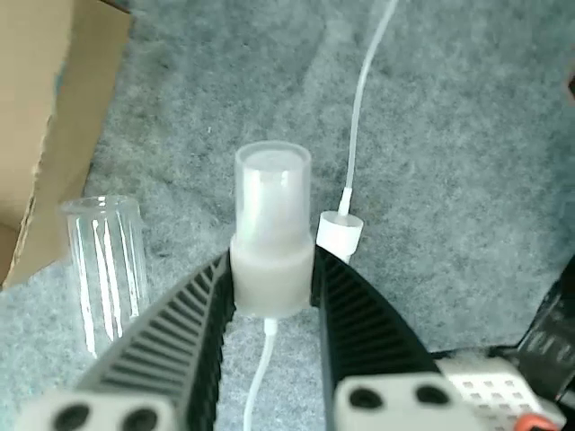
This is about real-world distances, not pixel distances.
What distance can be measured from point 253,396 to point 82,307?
0.125 metres

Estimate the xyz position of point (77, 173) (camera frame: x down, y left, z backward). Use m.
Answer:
(-0.024, 0.115, -0.224)

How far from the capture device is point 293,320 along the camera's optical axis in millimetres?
241

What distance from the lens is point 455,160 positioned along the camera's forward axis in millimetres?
205

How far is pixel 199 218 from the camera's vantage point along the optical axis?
234 mm

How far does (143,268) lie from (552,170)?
0.231 meters

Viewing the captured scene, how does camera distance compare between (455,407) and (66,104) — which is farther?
(66,104)

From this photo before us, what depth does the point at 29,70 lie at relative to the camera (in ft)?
0.765

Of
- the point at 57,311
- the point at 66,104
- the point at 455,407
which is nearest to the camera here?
the point at 455,407

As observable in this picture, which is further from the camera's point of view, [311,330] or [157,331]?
[311,330]

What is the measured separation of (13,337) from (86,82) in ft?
0.644

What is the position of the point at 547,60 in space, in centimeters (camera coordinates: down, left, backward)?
(-7.3, -12.1, -18.8)

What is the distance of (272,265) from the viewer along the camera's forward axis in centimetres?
11.4

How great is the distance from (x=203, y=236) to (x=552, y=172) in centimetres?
18.6

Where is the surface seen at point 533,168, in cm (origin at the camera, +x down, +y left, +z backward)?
(-2.5, -12.1, -20.1)

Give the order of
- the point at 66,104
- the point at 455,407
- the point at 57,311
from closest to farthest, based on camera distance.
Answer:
the point at 455,407 < the point at 66,104 < the point at 57,311

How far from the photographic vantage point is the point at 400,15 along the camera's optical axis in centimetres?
19.2

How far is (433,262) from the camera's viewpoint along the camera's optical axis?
8.65 inches

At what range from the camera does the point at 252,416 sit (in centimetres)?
26.2

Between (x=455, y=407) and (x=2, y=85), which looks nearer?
(x=455, y=407)

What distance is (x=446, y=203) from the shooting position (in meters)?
0.211

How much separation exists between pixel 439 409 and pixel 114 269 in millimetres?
224

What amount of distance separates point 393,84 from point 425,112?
2.1 cm
